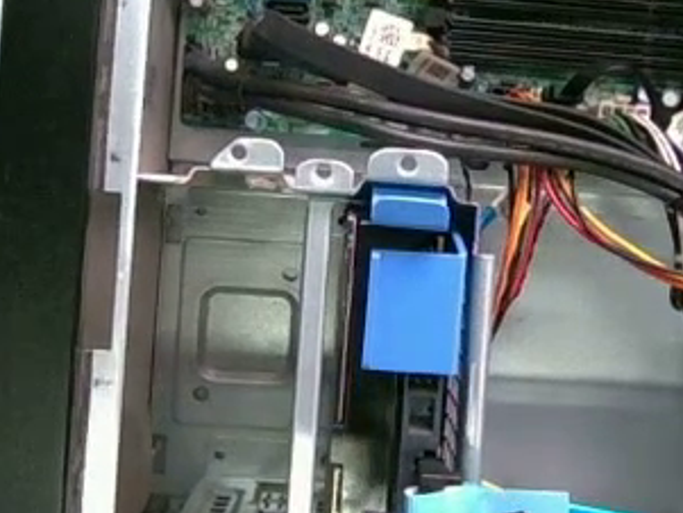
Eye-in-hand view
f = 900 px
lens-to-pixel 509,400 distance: 14.0 in
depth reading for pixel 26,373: 7.1 in
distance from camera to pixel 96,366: 7.3 in
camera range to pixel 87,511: 7.4 in
